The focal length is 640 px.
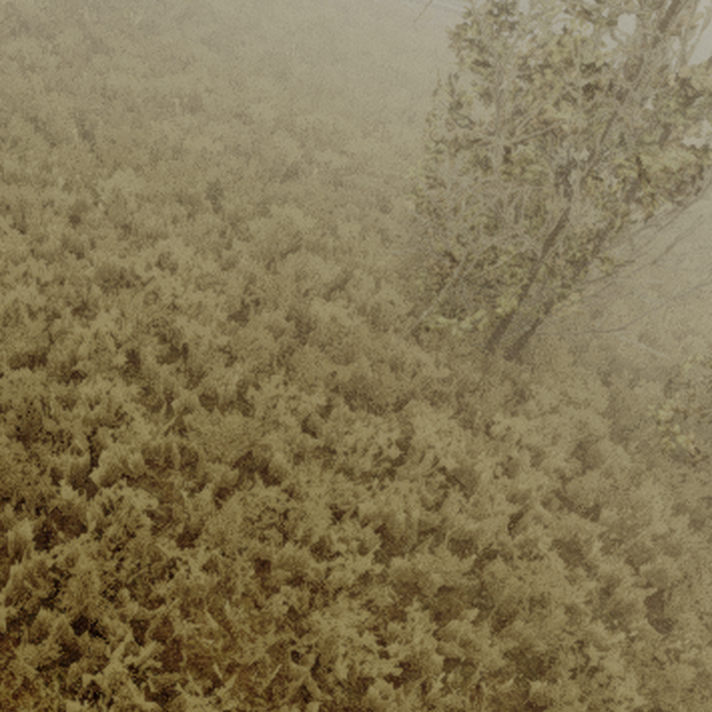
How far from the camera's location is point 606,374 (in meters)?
9.19

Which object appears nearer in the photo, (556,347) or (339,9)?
(556,347)

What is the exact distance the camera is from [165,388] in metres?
6.43

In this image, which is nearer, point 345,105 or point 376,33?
point 345,105

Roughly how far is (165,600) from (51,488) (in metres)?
1.28

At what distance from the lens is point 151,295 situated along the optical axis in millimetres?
6829

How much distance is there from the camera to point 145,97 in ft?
33.8

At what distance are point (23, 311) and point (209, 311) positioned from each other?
1954mm

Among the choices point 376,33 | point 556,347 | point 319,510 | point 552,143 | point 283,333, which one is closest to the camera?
point 319,510

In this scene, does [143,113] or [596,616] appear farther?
[143,113]

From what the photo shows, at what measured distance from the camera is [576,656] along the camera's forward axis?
5.88 meters

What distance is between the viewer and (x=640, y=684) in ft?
18.5

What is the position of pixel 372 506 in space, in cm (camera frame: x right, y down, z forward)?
(11, 139, 595)

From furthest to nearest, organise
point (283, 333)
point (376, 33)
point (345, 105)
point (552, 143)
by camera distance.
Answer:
point (376, 33) → point (345, 105) → point (283, 333) → point (552, 143)

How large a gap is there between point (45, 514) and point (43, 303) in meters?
2.30

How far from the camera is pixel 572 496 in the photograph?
7227 millimetres

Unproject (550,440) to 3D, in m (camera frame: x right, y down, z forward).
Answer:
(2.01, 0.92, 7.30)

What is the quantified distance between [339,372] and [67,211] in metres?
4.18

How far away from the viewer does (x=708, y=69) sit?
619cm

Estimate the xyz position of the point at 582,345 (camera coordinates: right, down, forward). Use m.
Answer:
(2.95, -0.12, 9.31)

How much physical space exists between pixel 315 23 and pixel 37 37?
6803mm

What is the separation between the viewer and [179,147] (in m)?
9.31

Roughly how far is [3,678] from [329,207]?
764cm
